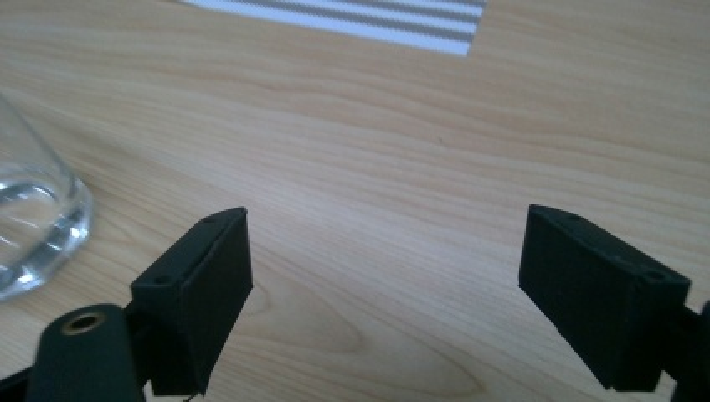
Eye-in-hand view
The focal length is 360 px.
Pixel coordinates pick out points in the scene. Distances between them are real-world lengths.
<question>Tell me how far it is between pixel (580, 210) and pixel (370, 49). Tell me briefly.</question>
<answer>Straight line: 149 millimeters.</answer>
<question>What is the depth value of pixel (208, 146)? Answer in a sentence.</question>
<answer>It's roughly 182 millimeters from the lens.</answer>
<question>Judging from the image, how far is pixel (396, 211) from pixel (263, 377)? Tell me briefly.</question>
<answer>approx 81 millimeters</answer>
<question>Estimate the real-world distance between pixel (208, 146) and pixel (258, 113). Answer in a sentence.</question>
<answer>It comes to 32 millimeters.</answer>
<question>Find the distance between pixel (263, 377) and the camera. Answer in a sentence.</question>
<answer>The depth is 120 millimeters.</answer>
